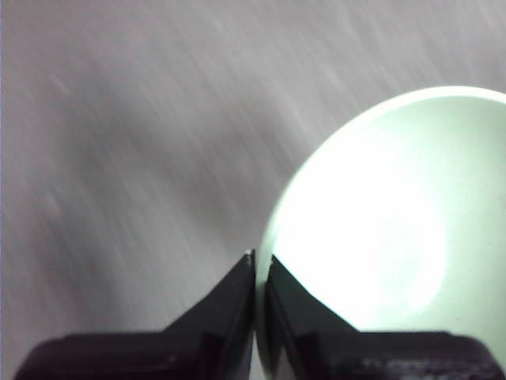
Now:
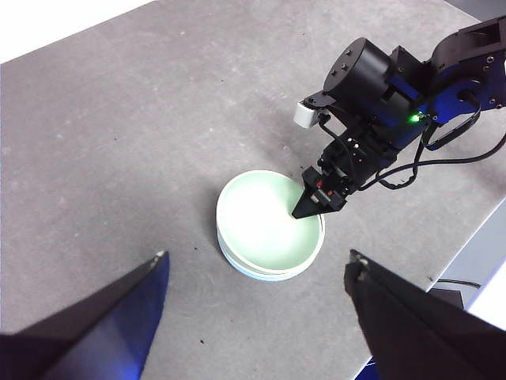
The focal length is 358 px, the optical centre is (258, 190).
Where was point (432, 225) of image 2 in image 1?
out of view
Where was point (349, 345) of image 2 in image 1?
out of view
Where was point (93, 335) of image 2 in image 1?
on the gripper
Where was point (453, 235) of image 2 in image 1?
out of view
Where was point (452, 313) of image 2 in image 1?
on the gripper
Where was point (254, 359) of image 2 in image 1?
out of view
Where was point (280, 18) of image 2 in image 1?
out of view
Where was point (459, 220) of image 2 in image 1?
out of view
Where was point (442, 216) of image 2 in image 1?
out of view
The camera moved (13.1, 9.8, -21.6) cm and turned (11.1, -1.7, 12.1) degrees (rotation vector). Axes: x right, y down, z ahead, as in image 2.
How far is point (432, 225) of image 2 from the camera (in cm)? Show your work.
Match in image 1: out of view, so can't triangulate
Depth by eye: about 55.6 cm
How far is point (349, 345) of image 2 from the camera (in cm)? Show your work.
Match in image 1: out of view, so can't triangulate
Depth by eye: about 45.5 cm
